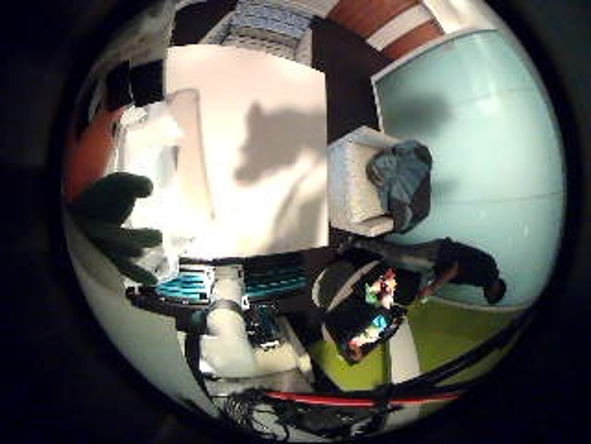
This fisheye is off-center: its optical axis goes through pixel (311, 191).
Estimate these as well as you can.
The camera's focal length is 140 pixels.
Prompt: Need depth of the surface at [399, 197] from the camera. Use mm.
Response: 1112 mm

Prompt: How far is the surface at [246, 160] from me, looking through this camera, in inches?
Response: 15.9 in

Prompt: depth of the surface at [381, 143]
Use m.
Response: 1.122 m

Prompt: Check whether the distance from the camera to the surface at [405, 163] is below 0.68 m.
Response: no

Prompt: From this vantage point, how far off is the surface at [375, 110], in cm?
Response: 218.6 cm

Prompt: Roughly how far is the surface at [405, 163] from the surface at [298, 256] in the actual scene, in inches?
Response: 47.8 in

